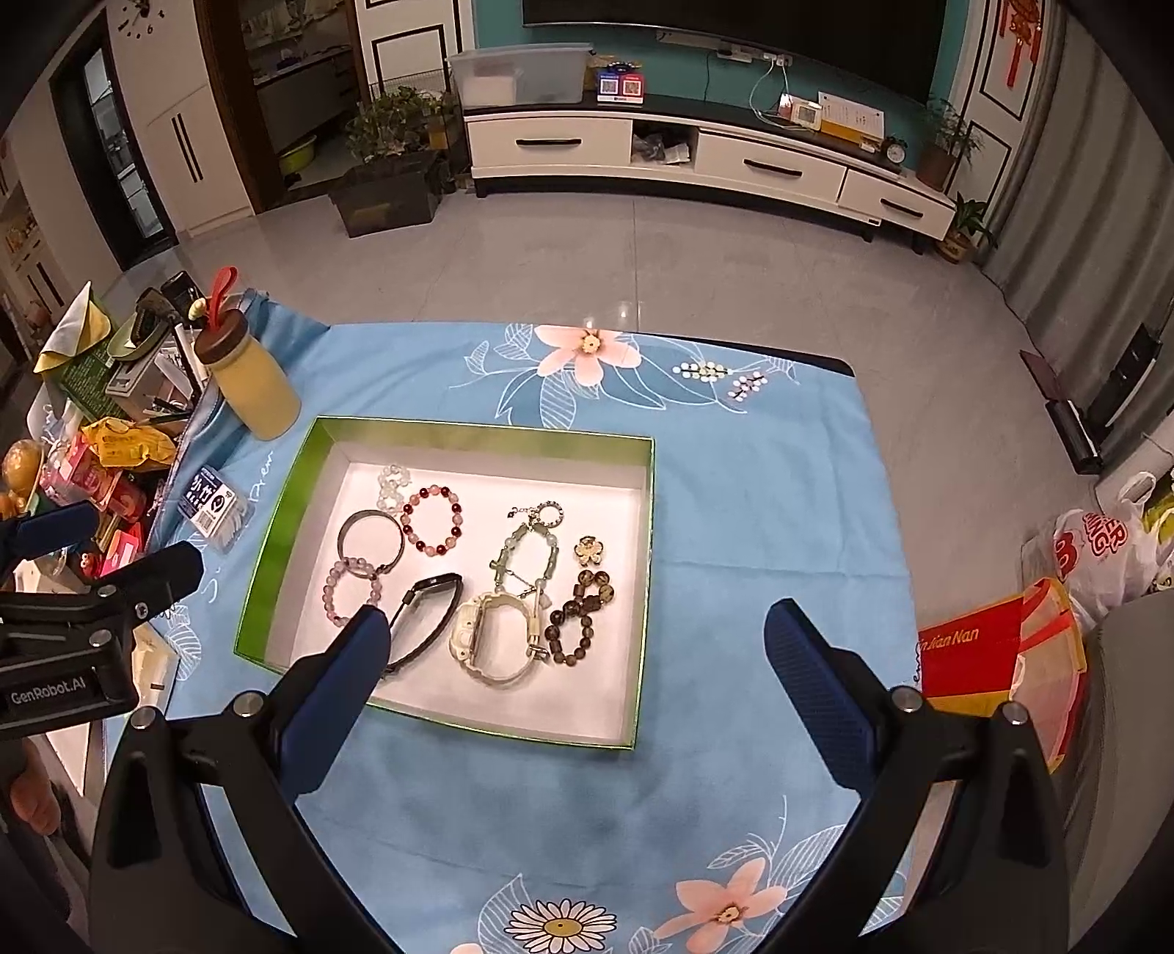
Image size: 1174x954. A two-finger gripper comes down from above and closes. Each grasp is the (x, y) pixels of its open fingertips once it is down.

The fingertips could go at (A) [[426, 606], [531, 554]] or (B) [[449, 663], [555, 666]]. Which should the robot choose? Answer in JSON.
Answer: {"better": "B", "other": "misses"}

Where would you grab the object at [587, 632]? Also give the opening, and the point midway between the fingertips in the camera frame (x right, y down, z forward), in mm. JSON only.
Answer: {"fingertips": [[500, 583], [540, 680]], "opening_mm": 78, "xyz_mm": [-43, 109, 306]}

